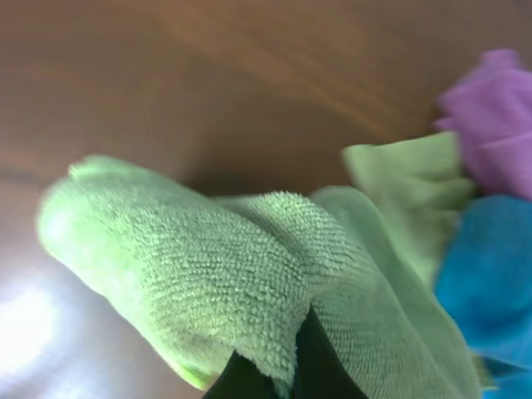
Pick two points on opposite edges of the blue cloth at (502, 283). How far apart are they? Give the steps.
Actual size ≈ 15.7 cm
Opposite edges: (486, 358), (521, 199)
Size in pixels = √((521 - 486)² + (358 - 199)²) = 163 px
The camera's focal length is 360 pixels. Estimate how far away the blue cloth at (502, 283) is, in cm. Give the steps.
Distance = focal length × actual size / size in pixels = 360 × 15.7 / 163 = 34.7 cm
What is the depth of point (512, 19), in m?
0.46
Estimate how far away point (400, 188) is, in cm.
37.8
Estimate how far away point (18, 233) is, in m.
0.32
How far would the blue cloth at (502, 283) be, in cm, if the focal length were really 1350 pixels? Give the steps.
Distance = focal length × actual size / size in pixels = 1350 × 15.7 / 163 = 130.0 cm
